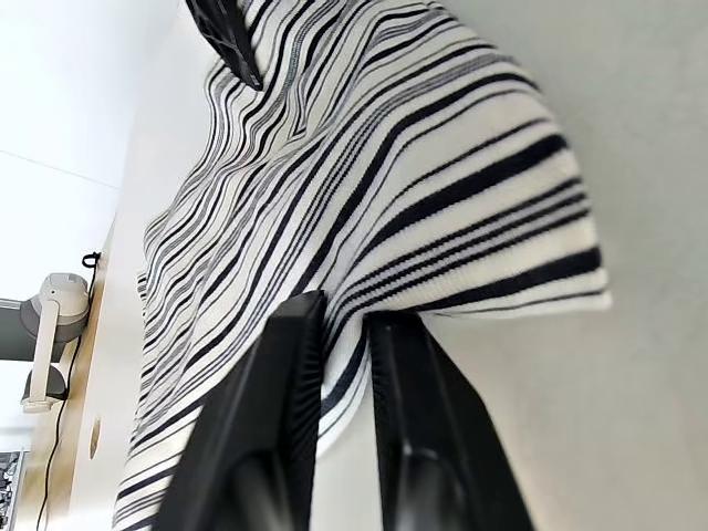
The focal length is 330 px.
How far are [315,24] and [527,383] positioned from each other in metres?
0.187

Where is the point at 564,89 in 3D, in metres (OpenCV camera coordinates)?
(0.057, -0.053, 0.092)

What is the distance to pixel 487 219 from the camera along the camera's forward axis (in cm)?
7.2

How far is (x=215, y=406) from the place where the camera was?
0.201 ft

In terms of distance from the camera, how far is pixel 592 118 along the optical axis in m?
0.087

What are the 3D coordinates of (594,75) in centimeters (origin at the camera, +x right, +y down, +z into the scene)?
(6.5, -5.7, 9.0)

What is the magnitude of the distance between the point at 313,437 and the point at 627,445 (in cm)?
6.8

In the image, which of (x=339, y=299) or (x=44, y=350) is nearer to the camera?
(x=339, y=299)

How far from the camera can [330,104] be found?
14.4 centimetres

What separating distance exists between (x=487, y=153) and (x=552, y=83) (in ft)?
0.130

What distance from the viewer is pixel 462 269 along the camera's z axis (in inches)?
2.79

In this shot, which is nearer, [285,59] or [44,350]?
[285,59]

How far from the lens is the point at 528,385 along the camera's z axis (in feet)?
0.260

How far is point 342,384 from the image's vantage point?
0.086m

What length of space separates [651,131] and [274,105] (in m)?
0.176

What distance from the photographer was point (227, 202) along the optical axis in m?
0.200

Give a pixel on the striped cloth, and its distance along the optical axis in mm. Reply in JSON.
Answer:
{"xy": [420, 188], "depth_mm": 76}

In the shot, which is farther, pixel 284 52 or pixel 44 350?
pixel 44 350
